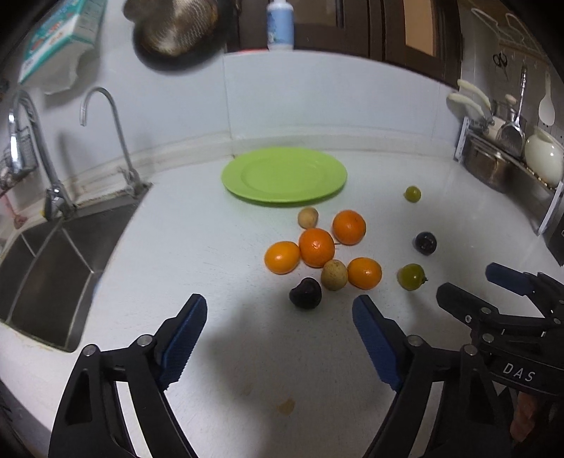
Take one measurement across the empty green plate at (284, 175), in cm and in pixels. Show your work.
Real size ≈ 21.5 cm
Edge pixels: (220, 176), (347, 176)
Size in pixels = 347 - 220 = 127 px
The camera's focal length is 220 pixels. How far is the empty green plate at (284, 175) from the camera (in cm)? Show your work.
Distance from the camera = focal length · real size / size in pixels = 220 · 21.5 / 127 = 37.2 cm
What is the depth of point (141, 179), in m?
0.429
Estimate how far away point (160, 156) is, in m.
0.432
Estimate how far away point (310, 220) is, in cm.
26.0
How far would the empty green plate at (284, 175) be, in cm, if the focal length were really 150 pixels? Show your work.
Distance from the camera = focal length · real size / size in pixels = 150 · 21.5 / 127 = 25.4 cm
